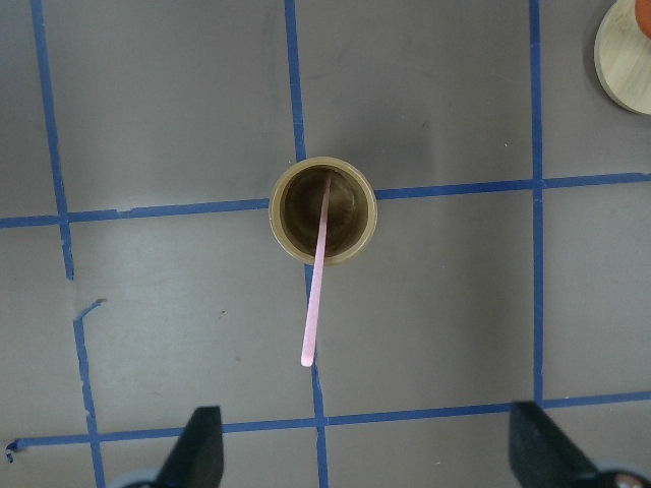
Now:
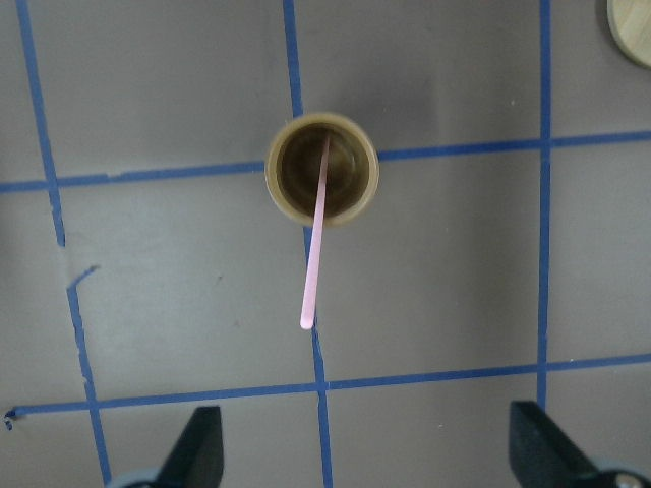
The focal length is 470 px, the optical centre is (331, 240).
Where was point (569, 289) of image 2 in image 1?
[564, 325]
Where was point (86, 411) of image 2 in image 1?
[87, 444]
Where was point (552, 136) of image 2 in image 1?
[544, 177]
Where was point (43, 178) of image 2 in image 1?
[55, 213]
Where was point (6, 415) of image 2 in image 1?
[8, 447]
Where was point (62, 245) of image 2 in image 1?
[71, 278]
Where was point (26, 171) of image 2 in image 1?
[39, 205]
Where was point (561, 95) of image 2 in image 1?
[552, 138]
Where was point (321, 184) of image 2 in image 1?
[323, 223]
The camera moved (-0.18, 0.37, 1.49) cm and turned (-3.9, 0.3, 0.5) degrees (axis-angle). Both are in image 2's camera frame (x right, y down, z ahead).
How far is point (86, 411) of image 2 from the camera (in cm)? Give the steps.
Match in image 1: (87, 444)
Lens distortion: small
Corrected for the turn = (87, 444) rotated by (3.9, -0.3, -0.5) degrees = (92, 410)
Disparity in x = 92 - 86 = 6 px, too small to triangulate
Depth ≈ 50.5 cm
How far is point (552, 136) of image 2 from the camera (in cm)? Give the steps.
Match in image 1: (544, 177)
Lens distortion: small
Corrected for the turn = (544, 177) rotated by (3.9, -0.3, -0.5) degrees = (543, 142)
Disparity in x = 543 - 552 = -9 px, too small to triangulate
Depth ≈ 46.1 cm
